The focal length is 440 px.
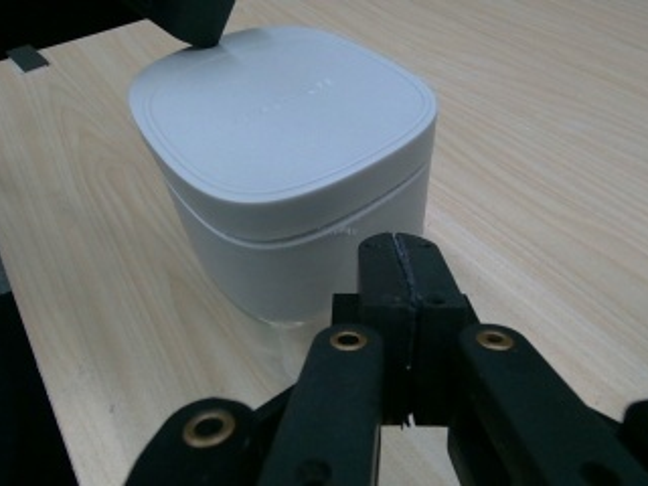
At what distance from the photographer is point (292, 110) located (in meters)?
0.120

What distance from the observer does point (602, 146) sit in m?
0.276

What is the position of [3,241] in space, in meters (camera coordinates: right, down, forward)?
(-0.179, -0.001, 0.258)

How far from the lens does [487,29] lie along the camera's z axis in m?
0.391

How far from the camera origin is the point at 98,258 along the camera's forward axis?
244 mm

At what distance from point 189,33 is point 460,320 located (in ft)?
0.387

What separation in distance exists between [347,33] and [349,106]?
31.8cm

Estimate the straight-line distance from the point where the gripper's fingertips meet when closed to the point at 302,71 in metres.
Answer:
0.065

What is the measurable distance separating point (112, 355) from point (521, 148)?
262mm

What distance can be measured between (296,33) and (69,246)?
0.180 meters

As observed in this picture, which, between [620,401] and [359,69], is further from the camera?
[620,401]

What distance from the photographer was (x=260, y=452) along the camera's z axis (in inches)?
2.41

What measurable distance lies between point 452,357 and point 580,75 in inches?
13.76

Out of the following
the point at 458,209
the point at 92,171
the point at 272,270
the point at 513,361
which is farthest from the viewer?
the point at 92,171

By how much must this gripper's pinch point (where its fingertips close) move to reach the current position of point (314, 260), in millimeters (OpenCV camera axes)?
(-19, -2, 3)

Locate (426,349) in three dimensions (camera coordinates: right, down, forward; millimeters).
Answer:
(18, 19, 76)

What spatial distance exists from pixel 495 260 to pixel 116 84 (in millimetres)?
318

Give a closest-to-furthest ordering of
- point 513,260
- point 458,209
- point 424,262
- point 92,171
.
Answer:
point 424,262 → point 513,260 → point 458,209 → point 92,171

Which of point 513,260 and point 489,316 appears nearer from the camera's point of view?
point 489,316

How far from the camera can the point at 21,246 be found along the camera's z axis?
0.254 m

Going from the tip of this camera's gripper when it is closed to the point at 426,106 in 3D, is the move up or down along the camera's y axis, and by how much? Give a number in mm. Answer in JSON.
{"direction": "up", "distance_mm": 44}

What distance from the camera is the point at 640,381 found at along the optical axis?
17.7 centimetres

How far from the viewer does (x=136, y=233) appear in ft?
0.829

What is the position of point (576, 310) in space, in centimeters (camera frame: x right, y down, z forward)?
(12.0, 3.2, 20.1)

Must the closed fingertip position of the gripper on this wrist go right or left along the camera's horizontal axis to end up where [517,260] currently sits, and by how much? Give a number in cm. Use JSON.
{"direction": "right", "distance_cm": 8.4}

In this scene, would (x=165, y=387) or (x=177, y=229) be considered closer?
(x=165, y=387)

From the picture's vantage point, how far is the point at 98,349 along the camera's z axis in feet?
0.682
